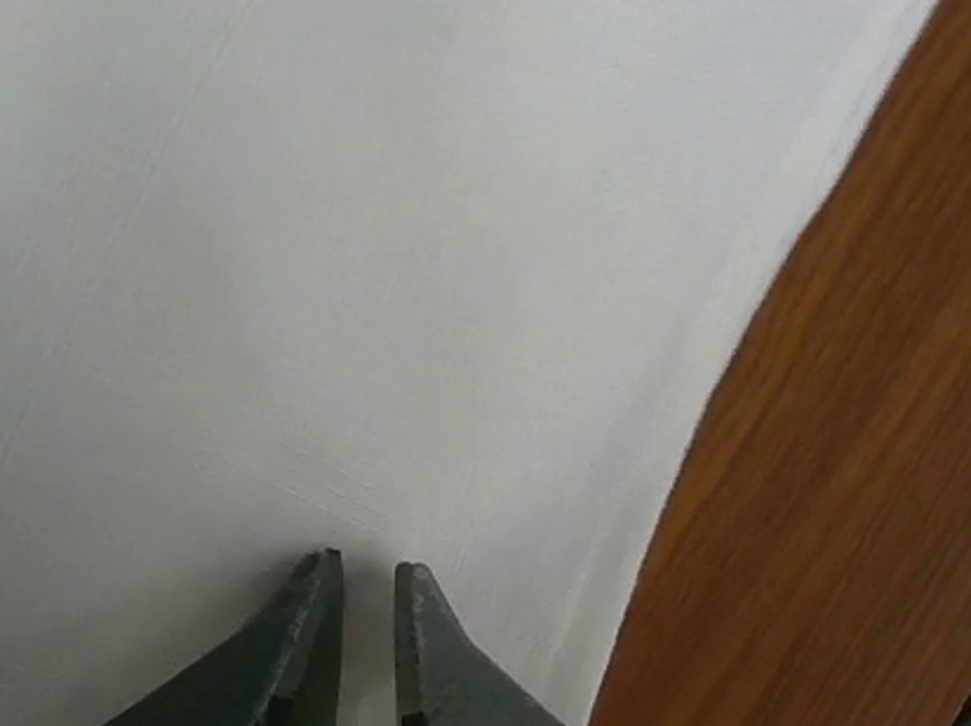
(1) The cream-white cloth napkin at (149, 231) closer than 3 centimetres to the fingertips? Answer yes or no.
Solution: no
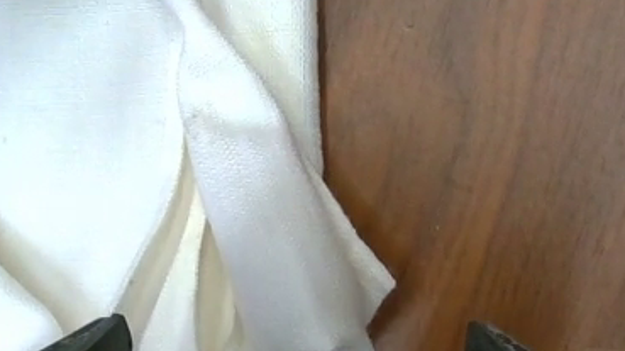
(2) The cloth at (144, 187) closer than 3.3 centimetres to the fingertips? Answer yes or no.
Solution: no
